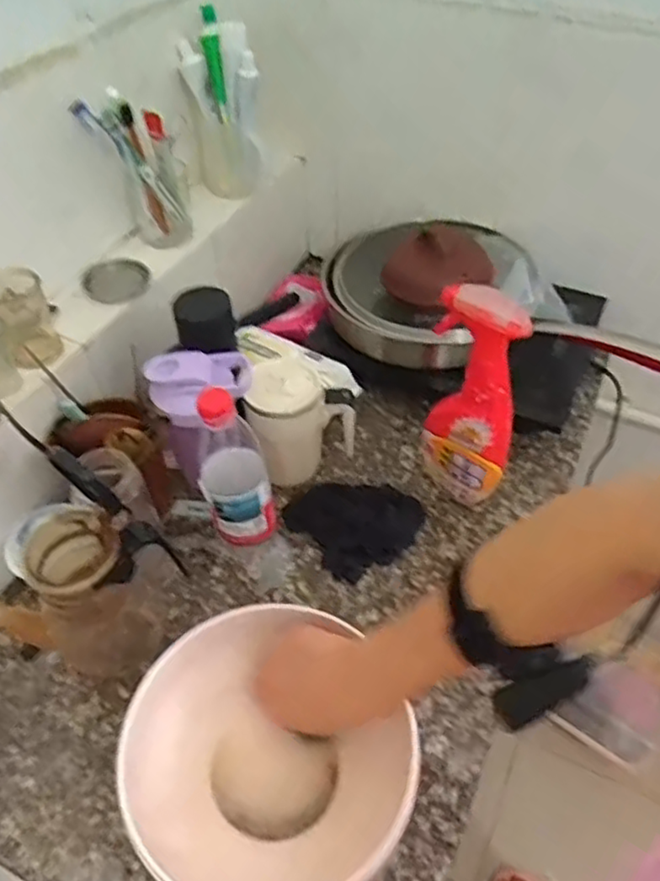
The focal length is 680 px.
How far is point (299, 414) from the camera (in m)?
0.76
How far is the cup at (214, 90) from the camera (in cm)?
88.5
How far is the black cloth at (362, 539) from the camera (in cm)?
78.2
